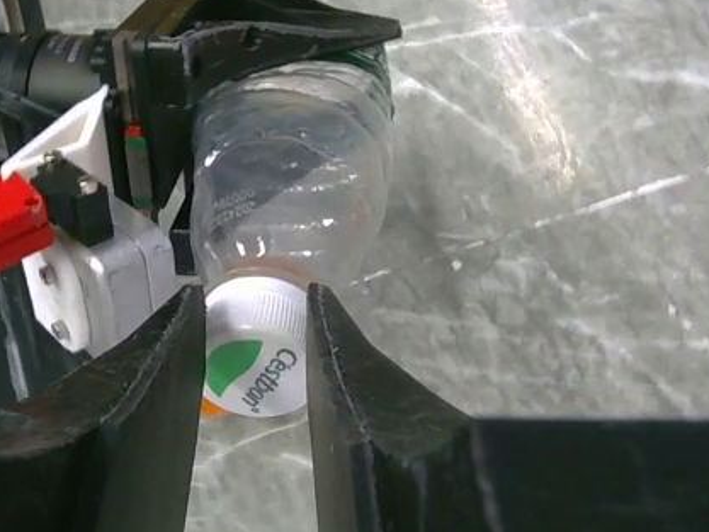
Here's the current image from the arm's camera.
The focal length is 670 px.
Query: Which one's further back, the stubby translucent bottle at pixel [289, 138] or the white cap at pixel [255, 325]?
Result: The stubby translucent bottle.
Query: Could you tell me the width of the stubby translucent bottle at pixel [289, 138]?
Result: 5 cm.
